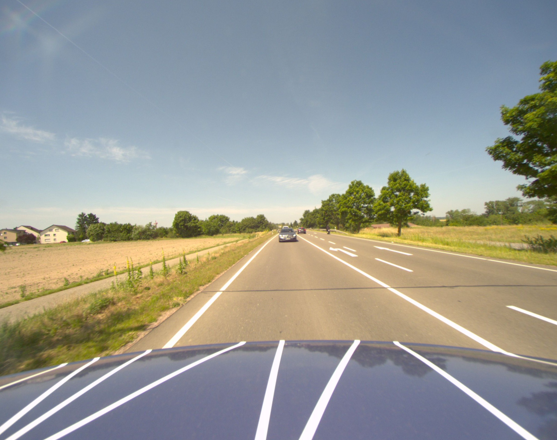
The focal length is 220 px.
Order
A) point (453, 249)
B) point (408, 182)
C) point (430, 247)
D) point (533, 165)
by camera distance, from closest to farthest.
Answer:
point (533, 165) < point (453, 249) < point (430, 247) < point (408, 182)

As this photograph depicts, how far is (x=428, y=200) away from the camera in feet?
71.7

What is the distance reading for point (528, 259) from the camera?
8.79 metres

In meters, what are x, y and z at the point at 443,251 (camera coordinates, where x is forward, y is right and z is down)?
(12.21, 9.29, 1.81)

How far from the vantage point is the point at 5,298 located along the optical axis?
11125 mm

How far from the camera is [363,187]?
37.1 m

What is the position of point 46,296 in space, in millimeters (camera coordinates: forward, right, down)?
(10540, -10918, 3599)

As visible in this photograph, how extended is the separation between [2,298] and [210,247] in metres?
27.5

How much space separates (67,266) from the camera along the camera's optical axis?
71.6ft

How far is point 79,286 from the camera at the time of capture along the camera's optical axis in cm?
1221

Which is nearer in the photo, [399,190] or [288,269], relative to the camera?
[288,269]

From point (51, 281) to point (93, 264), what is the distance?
8223 millimetres

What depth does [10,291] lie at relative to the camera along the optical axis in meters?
12.4

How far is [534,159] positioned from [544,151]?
914 mm

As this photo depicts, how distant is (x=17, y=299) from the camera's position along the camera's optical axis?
429 inches

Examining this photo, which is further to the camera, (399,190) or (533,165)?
(399,190)

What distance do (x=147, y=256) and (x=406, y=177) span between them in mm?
30930

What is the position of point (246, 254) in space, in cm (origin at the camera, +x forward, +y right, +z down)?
(1355, -191, 212)

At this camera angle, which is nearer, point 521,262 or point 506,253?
point 521,262

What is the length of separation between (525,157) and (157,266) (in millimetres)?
23467

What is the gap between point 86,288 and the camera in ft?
38.7

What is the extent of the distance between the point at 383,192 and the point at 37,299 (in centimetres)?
2752

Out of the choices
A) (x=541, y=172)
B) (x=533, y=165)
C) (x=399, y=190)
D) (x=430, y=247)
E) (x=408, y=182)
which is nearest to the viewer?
(x=541, y=172)
